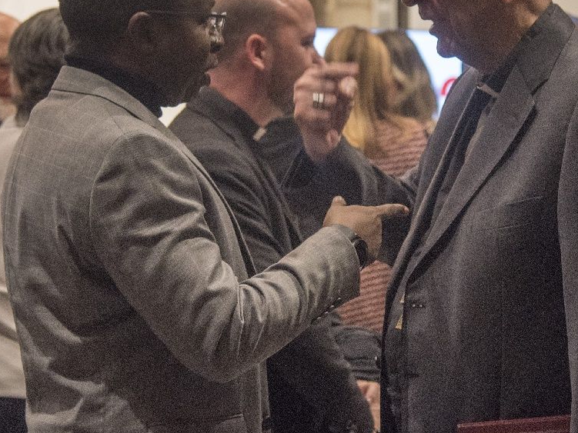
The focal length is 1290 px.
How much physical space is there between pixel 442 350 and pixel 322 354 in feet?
1.26

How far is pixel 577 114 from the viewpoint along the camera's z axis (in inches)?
70.0

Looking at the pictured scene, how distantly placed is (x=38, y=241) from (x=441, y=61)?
3.82m

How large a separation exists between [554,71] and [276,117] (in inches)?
34.9

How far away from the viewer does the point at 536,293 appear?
1847 millimetres

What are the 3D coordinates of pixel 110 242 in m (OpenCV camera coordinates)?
(-0.24, 0.03, 1.75)

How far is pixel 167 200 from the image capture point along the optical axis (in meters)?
1.77

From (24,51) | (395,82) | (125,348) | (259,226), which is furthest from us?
(395,82)

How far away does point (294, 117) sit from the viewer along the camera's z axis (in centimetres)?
248

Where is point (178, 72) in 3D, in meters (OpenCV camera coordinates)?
(-0.16, -0.22, 1.95)

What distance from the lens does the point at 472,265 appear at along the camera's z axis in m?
1.86

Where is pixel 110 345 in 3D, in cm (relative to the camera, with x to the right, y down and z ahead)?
(-24, 18, 183)

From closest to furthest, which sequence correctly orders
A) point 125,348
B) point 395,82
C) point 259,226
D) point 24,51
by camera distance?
point 125,348 → point 259,226 → point 24,51 → point 395,82

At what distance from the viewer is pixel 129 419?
181 centimetres

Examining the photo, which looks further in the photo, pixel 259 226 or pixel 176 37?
pixel 259 226

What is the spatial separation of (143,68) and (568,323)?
28.4 inches

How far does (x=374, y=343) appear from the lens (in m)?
2.85

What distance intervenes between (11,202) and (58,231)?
14cm

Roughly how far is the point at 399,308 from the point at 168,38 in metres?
0.54

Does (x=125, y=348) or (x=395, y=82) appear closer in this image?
(x=125, y=348)

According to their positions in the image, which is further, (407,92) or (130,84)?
(407,92)

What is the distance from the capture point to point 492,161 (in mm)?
1896

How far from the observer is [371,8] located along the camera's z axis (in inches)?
242
